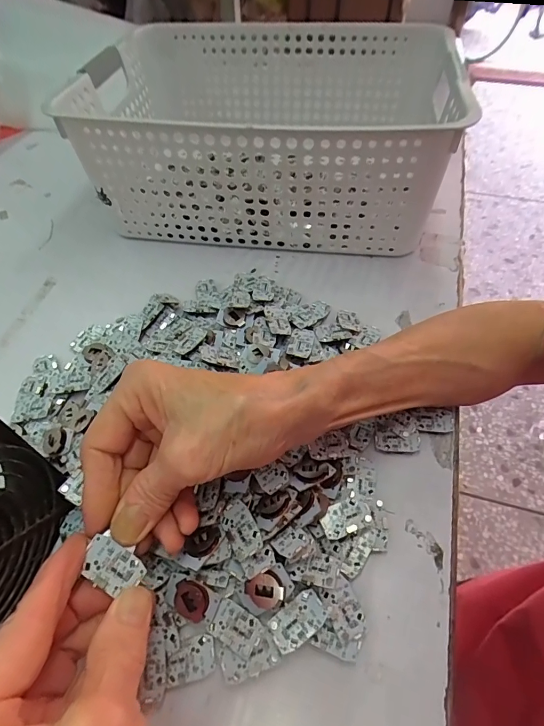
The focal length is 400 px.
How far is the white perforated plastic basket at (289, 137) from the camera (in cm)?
43.4
